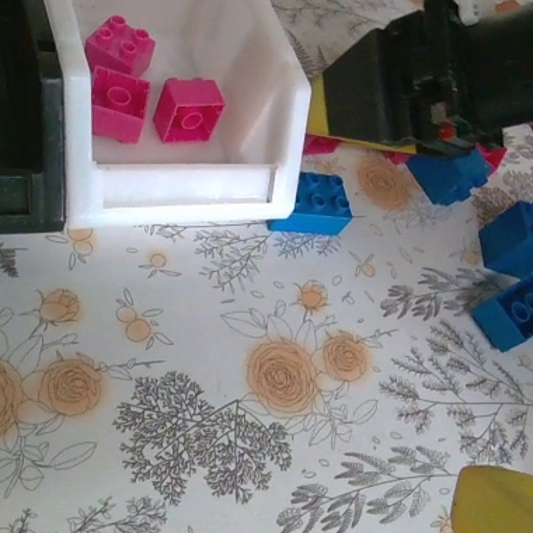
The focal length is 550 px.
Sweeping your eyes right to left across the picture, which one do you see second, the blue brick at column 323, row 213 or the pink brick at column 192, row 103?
The pink brick.
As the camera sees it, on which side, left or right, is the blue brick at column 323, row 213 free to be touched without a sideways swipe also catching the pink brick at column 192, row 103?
Right.
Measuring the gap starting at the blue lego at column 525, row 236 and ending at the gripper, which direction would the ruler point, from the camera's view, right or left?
Left.
